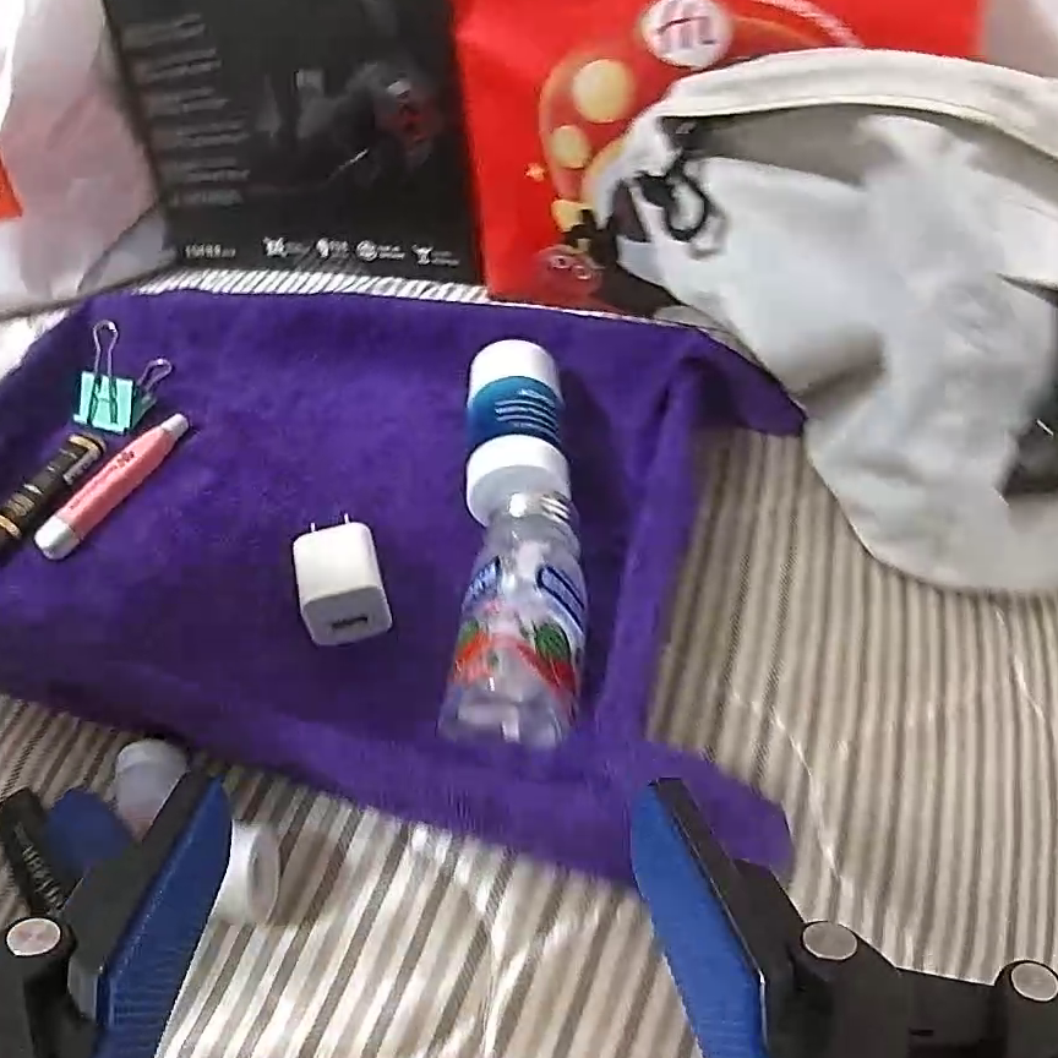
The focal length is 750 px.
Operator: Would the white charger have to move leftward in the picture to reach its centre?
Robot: no
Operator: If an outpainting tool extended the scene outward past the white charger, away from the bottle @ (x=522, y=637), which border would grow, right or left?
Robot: left
